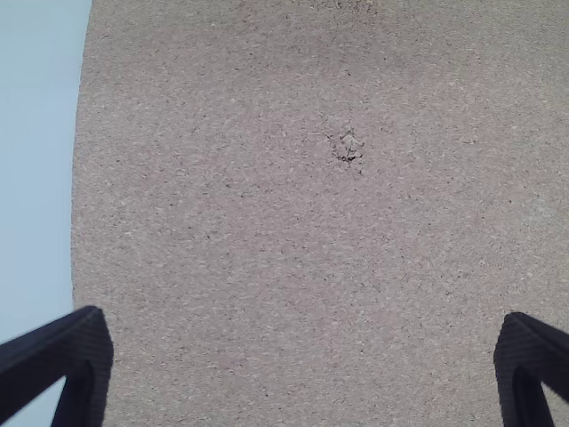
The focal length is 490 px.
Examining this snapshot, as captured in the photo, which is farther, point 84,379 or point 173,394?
point 173,394

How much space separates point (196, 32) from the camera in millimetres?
199

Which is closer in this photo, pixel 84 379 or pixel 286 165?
pixel 84 379

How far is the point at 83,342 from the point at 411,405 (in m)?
0.14

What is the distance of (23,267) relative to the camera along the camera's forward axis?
0.637 feet

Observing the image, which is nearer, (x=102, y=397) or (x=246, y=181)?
(x=102, y=397)

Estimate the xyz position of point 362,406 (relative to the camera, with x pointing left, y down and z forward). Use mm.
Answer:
(-23, 75, 186)

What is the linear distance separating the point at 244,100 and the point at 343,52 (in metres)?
0.05

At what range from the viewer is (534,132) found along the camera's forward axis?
19.4 cm

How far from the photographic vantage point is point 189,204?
193 millimetres

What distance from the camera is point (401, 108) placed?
0.640ft

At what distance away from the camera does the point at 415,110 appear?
0.20 metres

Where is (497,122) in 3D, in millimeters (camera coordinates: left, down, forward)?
(-83, -43, 195)

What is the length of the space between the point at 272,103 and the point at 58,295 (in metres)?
0.13

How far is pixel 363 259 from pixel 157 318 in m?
0.09

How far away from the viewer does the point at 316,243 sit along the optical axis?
191 millimetres

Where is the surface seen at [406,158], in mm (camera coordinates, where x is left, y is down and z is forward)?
(-40, -26, 194)

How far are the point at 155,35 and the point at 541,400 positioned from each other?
0.675 feet

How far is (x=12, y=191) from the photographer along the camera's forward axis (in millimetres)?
197

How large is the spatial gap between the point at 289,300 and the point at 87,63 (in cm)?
14.4

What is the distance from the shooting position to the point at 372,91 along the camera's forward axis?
196 mm
